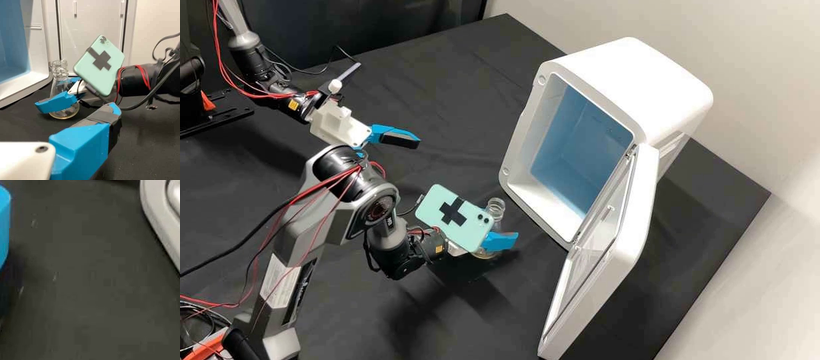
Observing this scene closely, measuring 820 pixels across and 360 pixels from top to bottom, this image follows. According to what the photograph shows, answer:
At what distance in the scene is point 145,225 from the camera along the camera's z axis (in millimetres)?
277

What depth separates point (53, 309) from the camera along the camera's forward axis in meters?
0.210

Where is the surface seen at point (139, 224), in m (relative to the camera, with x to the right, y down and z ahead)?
(0.033, -0.031, 0.276)

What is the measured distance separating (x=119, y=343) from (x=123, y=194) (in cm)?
12.2

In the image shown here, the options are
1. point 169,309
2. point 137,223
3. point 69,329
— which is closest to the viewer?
point 69,329

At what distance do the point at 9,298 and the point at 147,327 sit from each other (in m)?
0.078

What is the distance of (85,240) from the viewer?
0.249 meters

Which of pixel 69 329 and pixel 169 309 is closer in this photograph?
pixel 69 329

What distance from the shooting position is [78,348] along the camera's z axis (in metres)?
0.201

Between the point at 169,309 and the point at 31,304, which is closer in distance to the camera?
the point at 31,304

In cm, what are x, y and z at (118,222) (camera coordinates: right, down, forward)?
(1.9, -3.2, 27.1)

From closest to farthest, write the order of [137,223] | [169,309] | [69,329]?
1. [69,329]
2. [169,309]
3. [137,223]

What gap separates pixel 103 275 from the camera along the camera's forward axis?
0.776 feet

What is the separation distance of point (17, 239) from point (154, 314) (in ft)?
0.294

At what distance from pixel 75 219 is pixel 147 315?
0.077 meters

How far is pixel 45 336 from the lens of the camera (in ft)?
0.649

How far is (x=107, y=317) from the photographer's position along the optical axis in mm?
219

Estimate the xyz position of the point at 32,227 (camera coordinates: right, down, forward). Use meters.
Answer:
(-0.035, -0.026, 0.241)

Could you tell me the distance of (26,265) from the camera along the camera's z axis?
0.728 feet

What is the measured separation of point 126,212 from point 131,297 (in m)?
0.073

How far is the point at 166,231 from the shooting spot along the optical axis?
0.256 m

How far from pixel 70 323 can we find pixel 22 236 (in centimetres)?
6.2

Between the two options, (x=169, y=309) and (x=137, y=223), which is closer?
(x=169, y=309)
